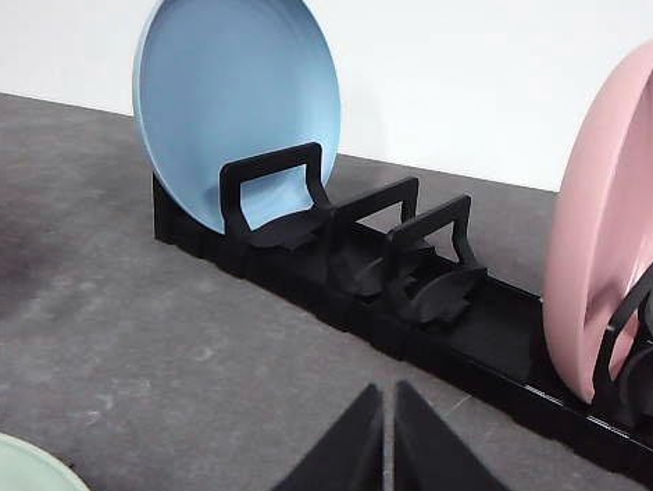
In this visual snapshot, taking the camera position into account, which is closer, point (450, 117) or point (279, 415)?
point (279, 415)

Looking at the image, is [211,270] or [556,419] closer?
[556,419]

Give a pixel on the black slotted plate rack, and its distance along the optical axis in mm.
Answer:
(485, 326), 426 mm

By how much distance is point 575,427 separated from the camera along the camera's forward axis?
318 mm

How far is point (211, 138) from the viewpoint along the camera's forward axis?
1.610 ft

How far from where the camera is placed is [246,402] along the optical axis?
13.58 inches

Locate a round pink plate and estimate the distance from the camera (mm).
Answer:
[618,221], 379 mm

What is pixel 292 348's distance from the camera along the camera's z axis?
0.39 meters

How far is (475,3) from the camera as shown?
2.124 feet

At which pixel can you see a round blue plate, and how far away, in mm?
[235, 77], 501 mm

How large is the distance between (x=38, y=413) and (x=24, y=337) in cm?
7.0

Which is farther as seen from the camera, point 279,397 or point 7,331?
point 7,331

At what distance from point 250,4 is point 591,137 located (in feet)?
1.03

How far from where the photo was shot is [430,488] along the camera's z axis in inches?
3.20

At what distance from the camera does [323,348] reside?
395 mm

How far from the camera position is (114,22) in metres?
0.77

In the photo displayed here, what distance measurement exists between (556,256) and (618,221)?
13.5 centimetres

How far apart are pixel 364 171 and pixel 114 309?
1.182 feet

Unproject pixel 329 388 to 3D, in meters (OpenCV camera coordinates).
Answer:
(0.002, 0.082, 0.360)

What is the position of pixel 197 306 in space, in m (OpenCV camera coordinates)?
(-0.085, 0.041, 0.427)
